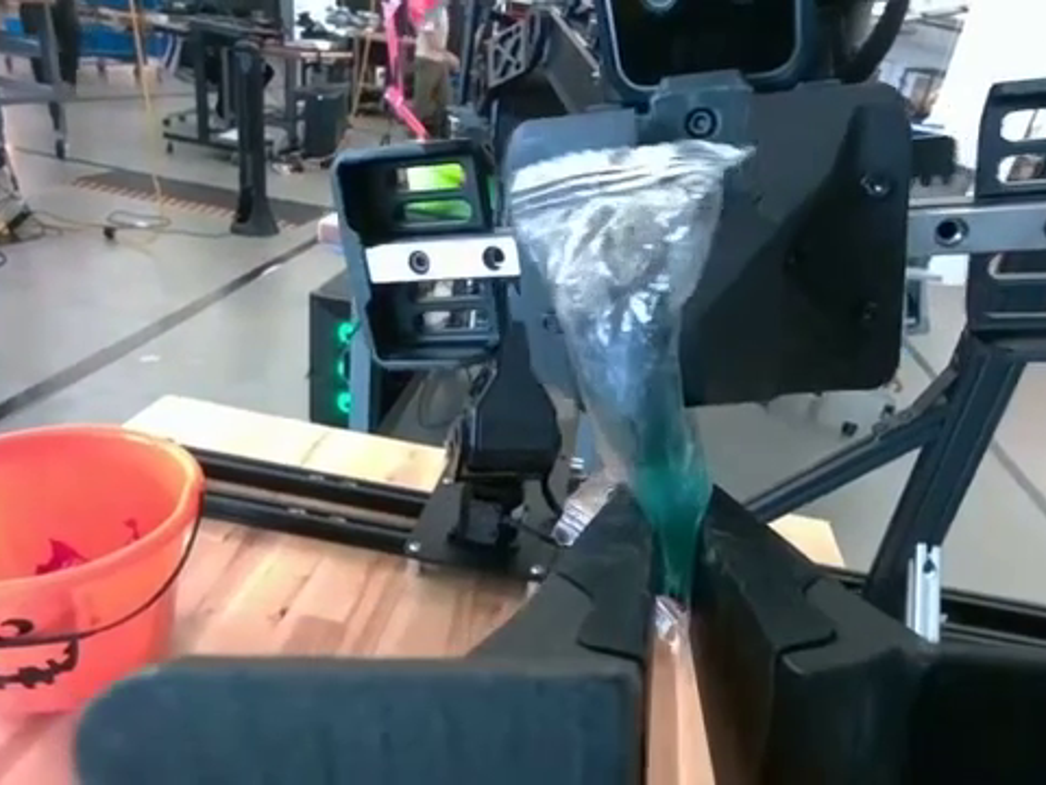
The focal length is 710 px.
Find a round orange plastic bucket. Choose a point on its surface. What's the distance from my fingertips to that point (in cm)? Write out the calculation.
Where the fingertips would meet: at (669, 522), depth ≈ 11.0 cm
Round orange plastic bucket: at (49, 511), depth ≈ 49.3 cm
Forward = object depth - fingertip depth = 49.3 - 11.0 = 38.3 cm
Right of the fingertips ≈ -40.2 cm
Down from the fingertips ≈ 6.0 cm
Total distance = √(forward² + right² + down²) = √(38.3² + (-40.2)² + 6.0²) = 55.8 cm
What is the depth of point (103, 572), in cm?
39.1
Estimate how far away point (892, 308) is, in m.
0.141
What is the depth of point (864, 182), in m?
0.135
